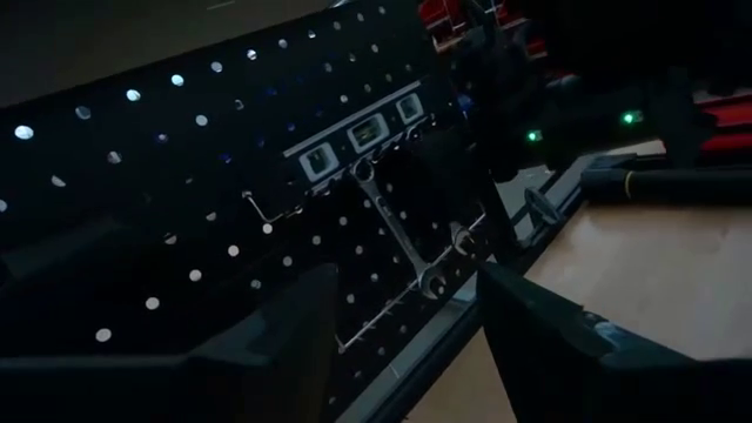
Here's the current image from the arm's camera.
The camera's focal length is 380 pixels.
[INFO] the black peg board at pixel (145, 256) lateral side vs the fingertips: left
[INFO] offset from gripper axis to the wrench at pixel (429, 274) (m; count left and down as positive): -0.043, 0.145
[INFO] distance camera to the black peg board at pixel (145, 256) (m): 0.257
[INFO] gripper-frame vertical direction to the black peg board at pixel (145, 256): down
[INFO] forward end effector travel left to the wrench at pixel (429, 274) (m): 0.267
